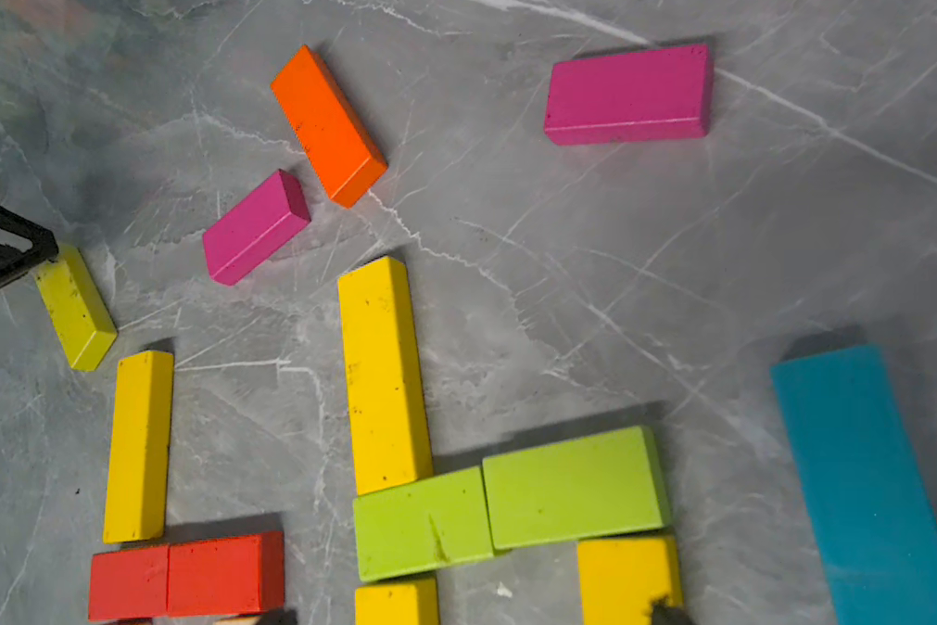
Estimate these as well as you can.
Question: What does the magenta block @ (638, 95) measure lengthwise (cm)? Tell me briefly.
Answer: The longest side of the magenta block @ (638, 95) is approximately 6 centimetres.

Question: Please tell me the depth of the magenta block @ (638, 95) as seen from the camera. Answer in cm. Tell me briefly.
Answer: The magenta block @ (638, 95) appears at a camera distance of 23 centimetres.

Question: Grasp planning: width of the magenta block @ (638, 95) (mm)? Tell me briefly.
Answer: From the image, the width of the magenta block @ (638, 95) is estimated at 32 millimetres.

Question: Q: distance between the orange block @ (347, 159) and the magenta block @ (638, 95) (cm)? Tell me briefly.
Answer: Straight-line distance, the orange block @ (347, 159) to the magenta block @ (638, 95): 14 centimetres.

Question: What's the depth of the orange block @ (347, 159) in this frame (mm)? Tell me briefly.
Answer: The estimated depth of the orange block @ (347, 159) from the camera is 299 millimetres.

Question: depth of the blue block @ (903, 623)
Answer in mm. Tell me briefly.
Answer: Relative to the camera, the blue block @ (903, 623) sits at a depth of 161 millimetres.

